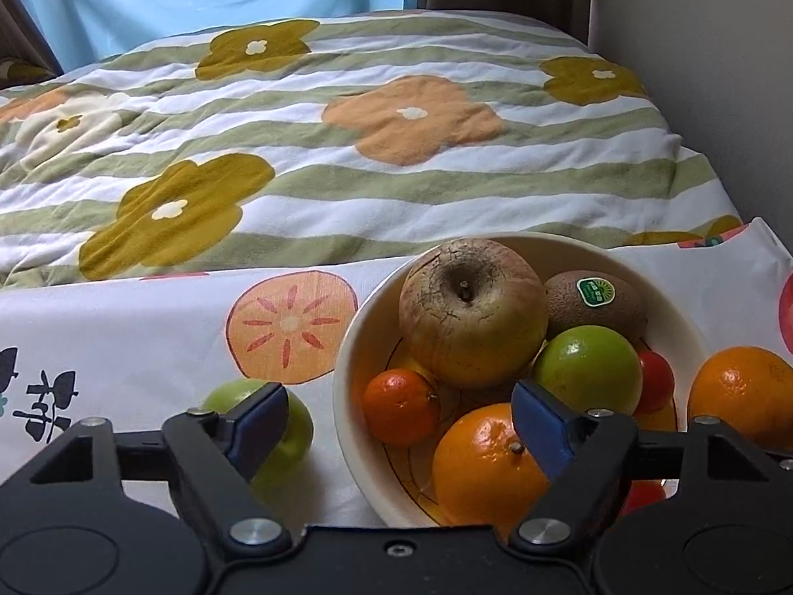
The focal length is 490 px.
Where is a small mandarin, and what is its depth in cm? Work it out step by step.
Pixel: (401, 406)
Edge pixels: (384, 371), (415, 444)
Size in pixels = √((415 − 384)² + (444 − 371)²) = 79 px
True size ≈ 3.6 cm
Distance = focal length × true size ÷ size in pixels = 490 × 3.6 ÷ 79 = 22.3 cm
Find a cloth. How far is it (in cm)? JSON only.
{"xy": [114, 344], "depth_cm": 27.6}
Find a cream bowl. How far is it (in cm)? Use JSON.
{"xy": [681, 324], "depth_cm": 24.5}
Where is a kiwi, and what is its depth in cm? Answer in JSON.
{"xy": [596, 301], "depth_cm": 24.1}
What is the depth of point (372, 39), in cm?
97.0
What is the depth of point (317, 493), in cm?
21.9
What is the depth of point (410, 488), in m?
0.212
